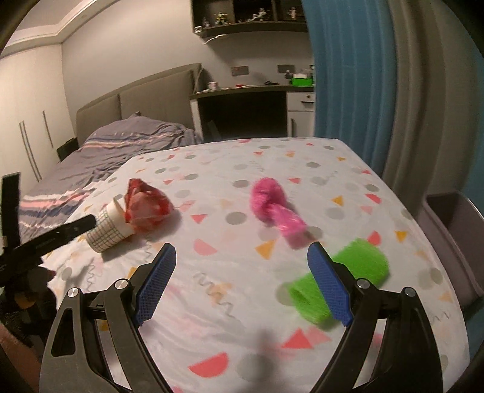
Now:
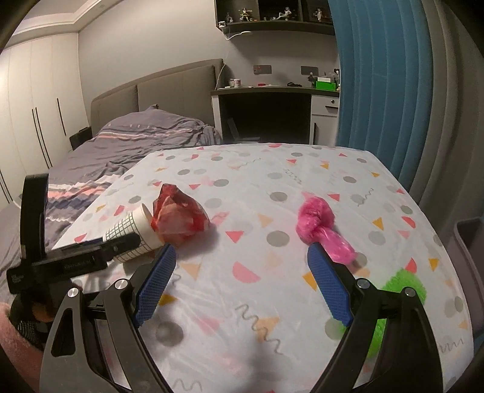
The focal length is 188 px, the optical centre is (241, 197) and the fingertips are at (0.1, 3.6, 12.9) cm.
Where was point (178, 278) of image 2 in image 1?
[148, 255]
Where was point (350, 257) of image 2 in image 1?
[298, 228]
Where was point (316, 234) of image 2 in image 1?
[267, 210]
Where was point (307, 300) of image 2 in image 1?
[258, 268]
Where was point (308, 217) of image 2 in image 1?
[257, 195]
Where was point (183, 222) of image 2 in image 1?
[151, 209]
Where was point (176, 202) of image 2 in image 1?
[142, 191]
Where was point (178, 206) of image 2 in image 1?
[145, 195]
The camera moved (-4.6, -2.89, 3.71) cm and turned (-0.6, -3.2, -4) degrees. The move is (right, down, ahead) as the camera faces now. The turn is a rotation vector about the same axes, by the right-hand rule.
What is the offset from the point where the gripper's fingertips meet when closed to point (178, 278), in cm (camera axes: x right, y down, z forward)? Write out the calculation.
Match in image 1: (148, 255)
Lens distortion: noticeable, but triangulation still works here
Corrected for the turn = (148, 255) rotated by (0.6, 3.2, 4) degrees = (157, 245)
Shift in y = 245 - 278 = -33 px
Pixels from centre = 245 - 197 = 48 px
Depth = (focal length * move down - pixels from centre * move ahead) / shift = (188 * (-2.89) - 48 * 3.71) / (-33) = (-543.32 - 178.08) / (-33) = -721.4 / (-33) = 21.9 cm
Right of the camera ≈ -8.2 cm
Down from the camera ≈ 10.5 cm
From the fingertips = (right, down, depth) - fingertips = (-8.2, 10.5, 21.9) - (0.1, 3.6, 12.9) = (-8.3, 6.9, 9.0) cm
Between the fingers? no
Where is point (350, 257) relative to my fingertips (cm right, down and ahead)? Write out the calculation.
Match in image 1: (298, 228)
Lens distortion: too large to triangulate
Estimated depth ≈ 18.4 cm
Right of the camera ≈ 12.8 cm
Down from the camera ≈ 7.0 cm
From the fingertips = (right, down, depth) - fingertips = (12.8, 7.0, 18.4) - (0.1, 3.6, 12.9) = (12.7, 3.4, 5.5) cm
Between the fingers? no
